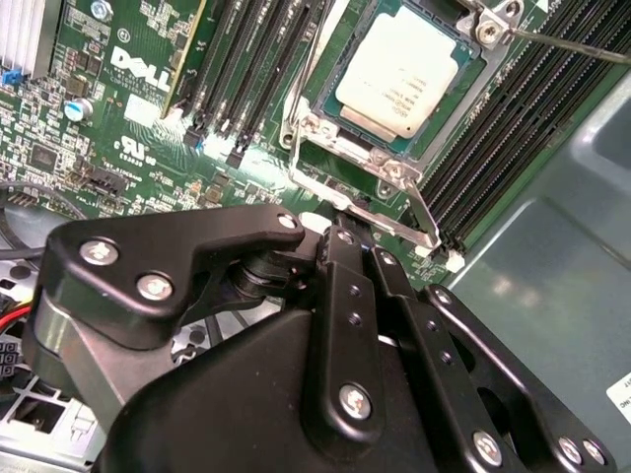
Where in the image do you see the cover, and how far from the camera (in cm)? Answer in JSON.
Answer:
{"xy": [421, 209], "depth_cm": 18.9}

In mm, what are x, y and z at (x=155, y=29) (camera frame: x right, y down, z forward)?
(-67, -87, 163)

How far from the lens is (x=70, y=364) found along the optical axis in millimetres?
69

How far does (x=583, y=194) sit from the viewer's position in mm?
171

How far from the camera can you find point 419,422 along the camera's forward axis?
75 mm

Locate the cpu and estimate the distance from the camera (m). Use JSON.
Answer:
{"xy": [405, 72], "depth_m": 0.166}

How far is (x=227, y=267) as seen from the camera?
103 millimetres

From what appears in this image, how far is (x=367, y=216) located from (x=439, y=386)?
87mm

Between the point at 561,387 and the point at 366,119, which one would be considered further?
the point at 366,119

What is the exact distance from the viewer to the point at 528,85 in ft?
0.574

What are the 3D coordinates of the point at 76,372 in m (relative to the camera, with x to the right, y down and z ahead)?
(-0.042, 0.024, 0.068)

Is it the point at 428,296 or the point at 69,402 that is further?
the point at 69,402

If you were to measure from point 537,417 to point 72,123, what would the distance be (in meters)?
0.212

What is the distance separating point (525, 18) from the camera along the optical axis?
0.163 metres

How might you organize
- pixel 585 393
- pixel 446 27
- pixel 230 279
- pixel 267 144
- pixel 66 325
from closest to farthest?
pixel 66 325 → pixel 230 279 → pixel 585 393 → pixel 446 27 → pixel 267 144

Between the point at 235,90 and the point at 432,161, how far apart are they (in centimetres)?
10.0

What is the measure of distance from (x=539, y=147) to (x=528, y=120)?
0.050 feet

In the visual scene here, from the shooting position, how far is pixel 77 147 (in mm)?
188

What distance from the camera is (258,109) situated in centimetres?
17.9
